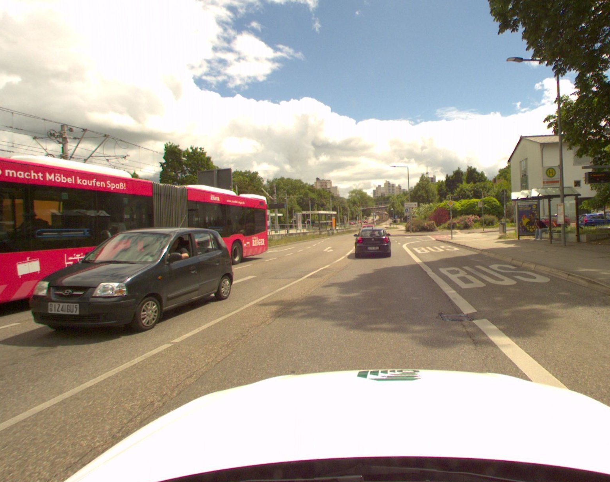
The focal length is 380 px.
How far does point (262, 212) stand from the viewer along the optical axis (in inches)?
752

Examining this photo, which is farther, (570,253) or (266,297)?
(570,253)

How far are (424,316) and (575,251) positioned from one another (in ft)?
31.1

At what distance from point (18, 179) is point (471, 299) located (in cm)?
884

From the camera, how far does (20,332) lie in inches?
273

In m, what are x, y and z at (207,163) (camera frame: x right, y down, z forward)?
(-13.54, -11.30, 59.68)

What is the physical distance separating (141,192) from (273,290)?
462cm

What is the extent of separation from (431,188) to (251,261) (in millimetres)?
57926

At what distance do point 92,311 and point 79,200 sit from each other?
7.43 meters

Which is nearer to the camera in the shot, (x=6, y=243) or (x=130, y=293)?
(x=130, y=293)

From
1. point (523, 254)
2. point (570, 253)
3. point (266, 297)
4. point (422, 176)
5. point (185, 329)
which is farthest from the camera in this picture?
point (422, 176)

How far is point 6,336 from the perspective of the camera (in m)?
6.70

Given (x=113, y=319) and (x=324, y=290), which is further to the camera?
(x=324, y=290)

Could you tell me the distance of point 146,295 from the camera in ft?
20.5

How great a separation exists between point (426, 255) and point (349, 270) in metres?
6.13

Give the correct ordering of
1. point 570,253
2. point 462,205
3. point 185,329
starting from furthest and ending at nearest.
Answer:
point 462,205
point 570,253
point 185,329

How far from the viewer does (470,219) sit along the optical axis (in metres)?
42.4

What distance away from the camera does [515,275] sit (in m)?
9.40

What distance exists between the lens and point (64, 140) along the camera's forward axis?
23.5 m

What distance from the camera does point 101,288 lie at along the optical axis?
602 cm

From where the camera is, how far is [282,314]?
699 cm

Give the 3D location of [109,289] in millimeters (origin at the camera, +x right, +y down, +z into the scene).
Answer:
(-2715, 681, 6281)

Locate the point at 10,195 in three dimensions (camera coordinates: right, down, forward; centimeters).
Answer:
(-678, -109, 1073)
